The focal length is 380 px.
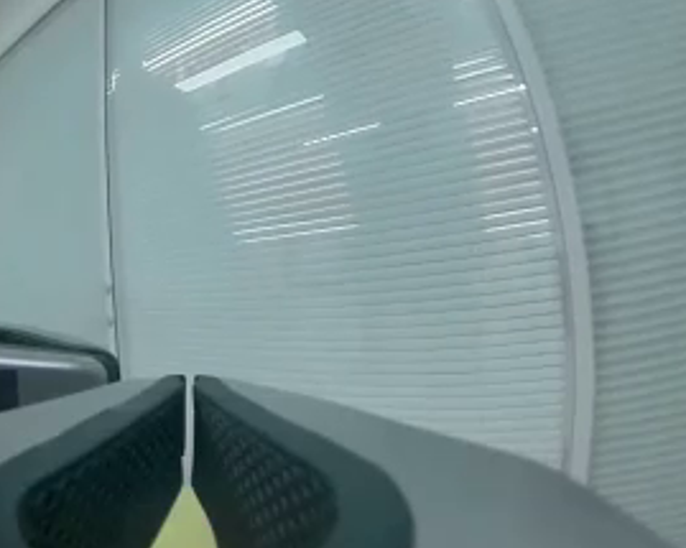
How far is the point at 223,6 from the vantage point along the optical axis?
32.73 inches

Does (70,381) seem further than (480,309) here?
No

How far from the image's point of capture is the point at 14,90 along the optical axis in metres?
1.14

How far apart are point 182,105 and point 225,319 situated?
581 millimetres

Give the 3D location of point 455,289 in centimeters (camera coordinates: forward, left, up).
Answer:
(75.9, -20.6, -3.0)

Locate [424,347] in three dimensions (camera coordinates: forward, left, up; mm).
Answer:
(785, -156, -139)

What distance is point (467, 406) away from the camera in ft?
2.52

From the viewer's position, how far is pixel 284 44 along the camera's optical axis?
0.80 m

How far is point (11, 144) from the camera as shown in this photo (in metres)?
1.15

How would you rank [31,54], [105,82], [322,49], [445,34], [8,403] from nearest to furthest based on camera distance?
1. [8,403]
2. [445,34]
3. [322,49]
4. [105,82]
5. [31,54]

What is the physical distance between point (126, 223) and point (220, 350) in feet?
1.53

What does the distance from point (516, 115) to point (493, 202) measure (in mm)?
160

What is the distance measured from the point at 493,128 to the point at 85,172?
1140 millimetres

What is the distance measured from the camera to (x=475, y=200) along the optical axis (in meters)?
0.73

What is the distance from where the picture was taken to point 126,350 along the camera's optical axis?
1.02m

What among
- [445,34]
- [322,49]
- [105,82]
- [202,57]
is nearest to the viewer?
[445,34]

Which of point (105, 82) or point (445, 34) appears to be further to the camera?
point (105, 82)

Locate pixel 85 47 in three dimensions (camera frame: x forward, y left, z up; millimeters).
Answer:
(982, 862, 799)

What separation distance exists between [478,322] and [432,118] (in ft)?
1.25

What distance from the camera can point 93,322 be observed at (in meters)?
1.04

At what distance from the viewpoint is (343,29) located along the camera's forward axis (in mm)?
759

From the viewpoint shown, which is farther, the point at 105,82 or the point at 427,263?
the point at 105,82

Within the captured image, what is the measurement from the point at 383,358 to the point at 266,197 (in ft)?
1.38
